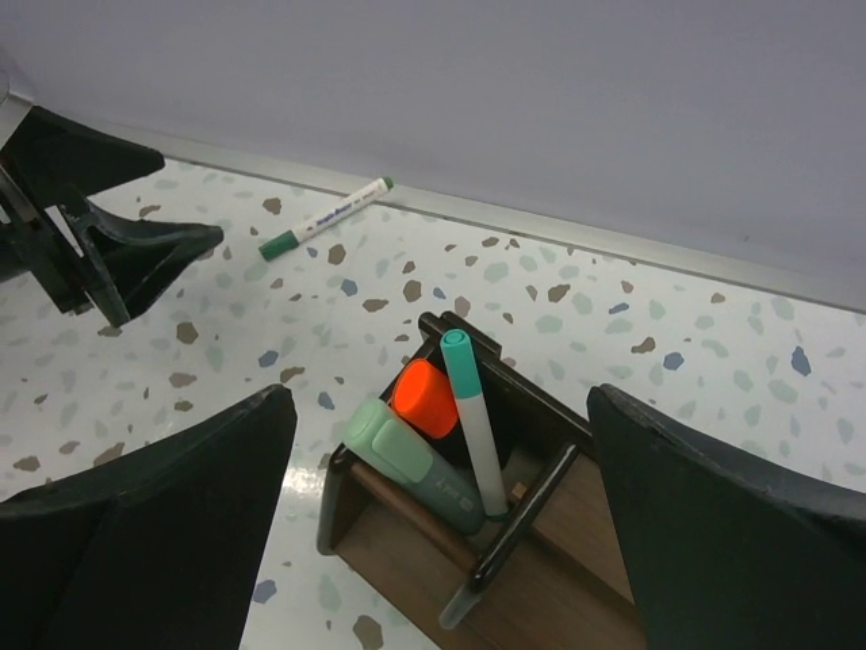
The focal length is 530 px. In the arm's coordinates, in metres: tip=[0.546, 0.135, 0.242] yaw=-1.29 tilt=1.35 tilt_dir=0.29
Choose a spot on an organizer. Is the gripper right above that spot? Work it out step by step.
Organizer: pixel (539, 581)
Spot straight below the gripper: (455, 485)
Offset right in the picture ≈ 0.038 m
Offset up in the picture ≈ -0.043 m
Picture right, in the arm's axes = (cos(yaw), sin(yaw)) = (cos(-1.29), sin(-1.29)) = (0.277, -0.961)
Picture up, in the arm's axes = (-sin(yaw), cos(yaw)) = (0.961, 0.277)
Move = offset right · picture right + offset up · picture up = 0.038 · (0.277, -0.961) + (-0.043) · (0.961, 0.277) = (-0.031, -0.048) m
Goal = tip + move = (0.546, 0.135) + (-0.031, -0.048) = (0.515, 0.087) m
Length of the move = √((-0.031)² + (-0.048)²) = 0.057 m
Lined up (within 0.02 m)? 0.057 ≥ 0.02, so no
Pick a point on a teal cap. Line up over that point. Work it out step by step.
Teal cap: pixel (455, 344)
Spot straight below the gripper: (455, 485)
Offset right in the picture ≈ 0.002 m
Offset up in the picture ≈ 0.044 m
Picture right, in the arm's axes = (cos(yaw), sin(yaw)) = (cos(-1.29), sin(-1.29)) = (0.277, -0.961)
Picture up, in the arm's axes = (-sin(yaw), cos(yaw)) = (0.961, 0.277)
Move = offset right · picture right + offset up · picture up = 0.002 · (0.277, -0.961) + 0.044 · (0.961, 0.277) = (0.043, 0.010) m
Goal = tip + move = (0.546, 0.135) + (0.043, 0.010) = (0.589, 0.145) m
Length of the move = √(0.043² + 0.010²) = 0.044 m
Already lined up (within 0.02 m)? 0.044 ≥ 0.02, so no
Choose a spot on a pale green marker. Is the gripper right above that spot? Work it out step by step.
Pale green marker: pixel (383, 440)
Spot straight below the gripper: (455, 485)
Offset right in the picture ≈ -0.027 m
Offset up in the picture ≈ 0.007 m
Picture right, in the arm's axes = (cos(yaw), sin(yaw)) = (cos(-1.29), sin(-1.29)) = (0.277, -0.961)
Picture up, in the arm's axes = (-sin(yaw), cos(yaw)) = (0.961, 0.277)
Move = offset right · picture right + offset up · picture up = -0.027 · (0.277, -0.961) + 0.007 · (0.961, 0.277) = (-0.001, 0.028) m
Goal = tip + move = (0.546, 0.135) + (-0.001, 0.028) = (0.545, 0.163) m
Length of the move = √((-0.001)² + 0.028²) = 0.028 m
Lined up (within 0.02 m)? 0.028 ≥ 0.02, so no
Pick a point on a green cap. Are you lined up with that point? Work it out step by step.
Green cap: pixel (284, 243)
Spot straight below the gripper: (455, 485)
Offset right in the picture ≈ -0.139 m
Offset up in the picture ≈ 0.208 m
Picture right, in the arm's axes = (cos(yaw), sin(yaw)) = (cos(-1.29), sin(-1.29)) = (0.277, -0.961)
Picture up, in the arm's axes = (-sin(yaw), cos(yaw)) = (0.961, 0.277)
Move = offset right · picture right + offset up · picture up = -0.139 · (0.277, -0.961) + 0.208 · (0.961, 0.277) = (0.161, 0.191) m
Goal = tip + move = (0.546, 0.135) + (0.161, 0.191) = (0.707, 0.326) m
Length of the move = √(0.161² + 0.191²) = 0.250 m
Lined up (within 0.02 m)? 0.250 ≥ 0.02, so no
